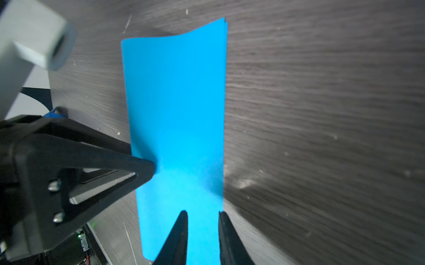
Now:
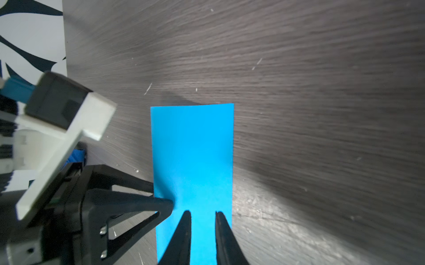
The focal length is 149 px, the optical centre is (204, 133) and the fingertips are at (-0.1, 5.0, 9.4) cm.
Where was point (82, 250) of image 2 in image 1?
[22, 209]
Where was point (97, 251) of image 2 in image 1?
[46, 213]
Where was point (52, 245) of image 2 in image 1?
out of view
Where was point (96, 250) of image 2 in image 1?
[44, 210]
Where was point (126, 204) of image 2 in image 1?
[86, 156]
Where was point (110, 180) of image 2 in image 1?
[75, 136]
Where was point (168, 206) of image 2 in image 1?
[148, 167]
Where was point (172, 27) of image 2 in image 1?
out of view
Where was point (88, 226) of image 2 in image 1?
[28, 177]
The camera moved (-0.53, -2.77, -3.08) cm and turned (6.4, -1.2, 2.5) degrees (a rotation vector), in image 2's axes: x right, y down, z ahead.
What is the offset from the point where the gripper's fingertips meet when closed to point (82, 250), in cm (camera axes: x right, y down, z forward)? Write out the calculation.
Same point in image 1: (22, 209)
Lens distortion: small
With the camera's turn undone = (22, 209) rotated by (-6.4, 1.2, -2.5) degrees = (21, 237)
Shift in x = 21 - 82 = -61 px
Pixels from centre = 21 - 204 = -183 px
Depth = (focal length × move right - pixels from centre × move ahead) / shift = (149 × (-0.53) - (-183) × (-3.08)) / (-61) = (-78.97 - 563.64) / (-61) = -642.61 / (-61) = 10.5 cm
Right of the camera ≈ -8.7 cm
Down from the camera ≈ 7.8 cm
Offset = (right, down, depth) - fingertips = (-8.7, 7.8, 10.5) - (-0.1, 5.0, 9.4) = (-8.6, 2.8, 1.1) cm
Would closing now pinch that exact spot? no
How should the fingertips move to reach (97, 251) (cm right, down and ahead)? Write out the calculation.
Same point in image 1: (46, 213)
Lens distortion: small
With the camera's turn undone = (46, 213) rotated by (-6.4, 1.2, -2.5) degrees = (46, 241)
Shift in x = 46 - 97 = -51 px
Pixels from centre = 46 - 204 = -158 px
Depth = (focal length × move right - pixels from centre × move ahead) / shift = (149 × (-0.53) - (-158) × (-3.08)) / (-51) = (-78.97 - 486.64) / (-51) = -565.61 / (-51) = 11.1 cm
Right of the camera ≈ -8.0 cm
Down from the camera ≈ 8.4 cm
Offset = (right, down, depth) - fingertips = (-8.0, 8.4, 11.1) - (-0.1, 5.0, 9.4) = (-7.9, 3.4, 1.7) cm
Would closing now pinch that exact spot? no
